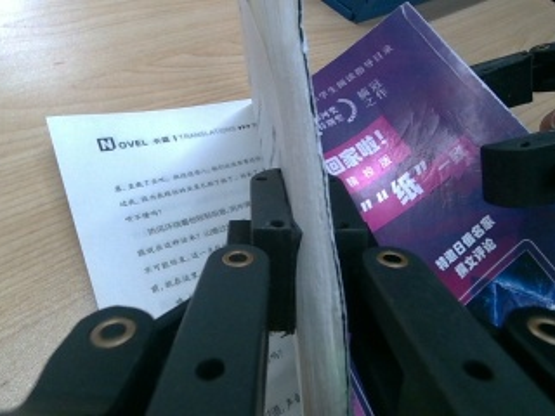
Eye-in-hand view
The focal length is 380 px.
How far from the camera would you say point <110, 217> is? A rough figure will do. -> 137 mm
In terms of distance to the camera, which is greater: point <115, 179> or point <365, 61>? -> point <365, 61>
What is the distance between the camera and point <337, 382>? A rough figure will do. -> 72 mm
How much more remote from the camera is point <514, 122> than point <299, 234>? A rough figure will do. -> 69 mm
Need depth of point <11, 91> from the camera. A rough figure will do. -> 161 mm
